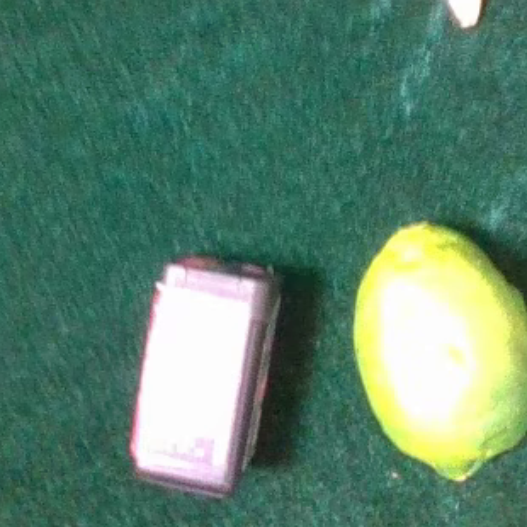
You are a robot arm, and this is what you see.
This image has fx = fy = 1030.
### distance camera the small silver box
Answer in inches. Round it. Spell it out.
Fourteen inches.

### What would the small silver box measure tip to tip in inches? Round it. Spell it out.
Three inches.

### how wide is the small silver box, more than 2.8 inches?
No.

